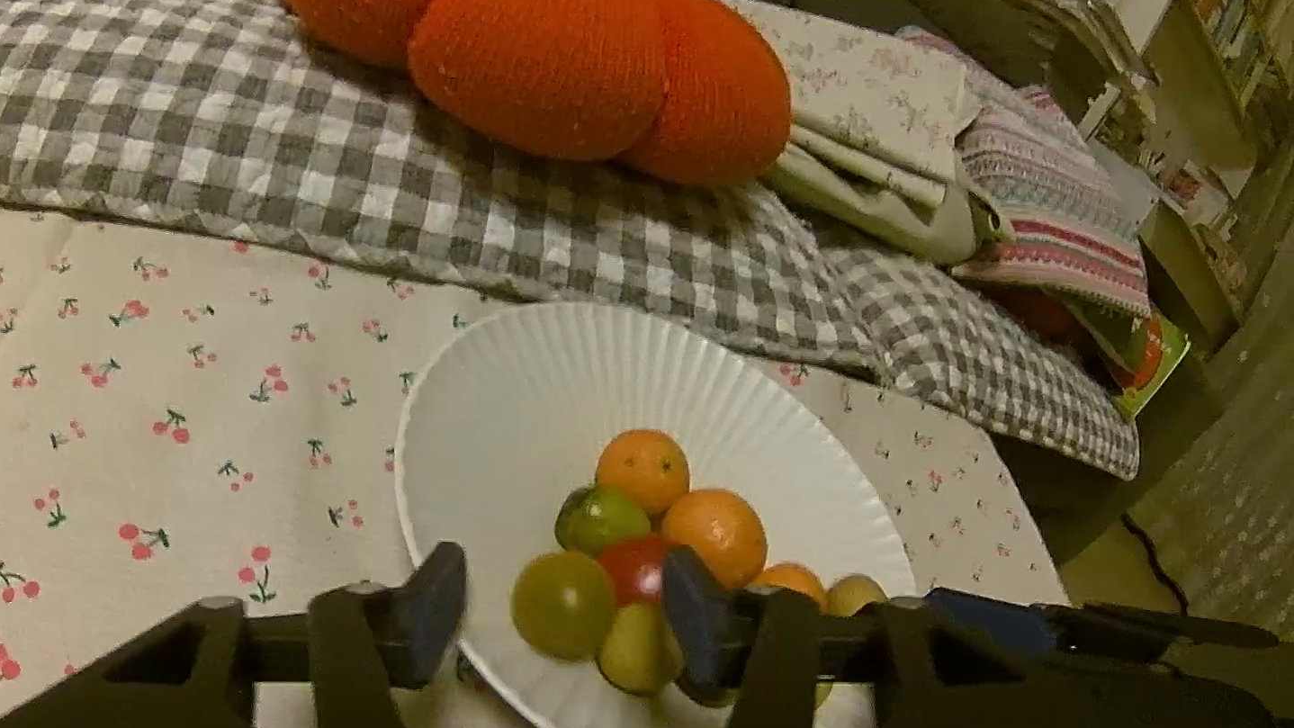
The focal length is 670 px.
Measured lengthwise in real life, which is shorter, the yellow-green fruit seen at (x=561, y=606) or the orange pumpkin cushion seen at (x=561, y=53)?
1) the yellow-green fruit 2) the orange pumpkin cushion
1) the yellow-green fruit
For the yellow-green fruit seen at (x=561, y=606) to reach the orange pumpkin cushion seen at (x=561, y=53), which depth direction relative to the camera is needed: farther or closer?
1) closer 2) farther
2) farther
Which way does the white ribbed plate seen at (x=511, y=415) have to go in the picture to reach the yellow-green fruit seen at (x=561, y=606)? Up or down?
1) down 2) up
1) down
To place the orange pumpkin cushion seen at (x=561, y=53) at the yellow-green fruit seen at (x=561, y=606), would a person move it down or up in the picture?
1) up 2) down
2) down
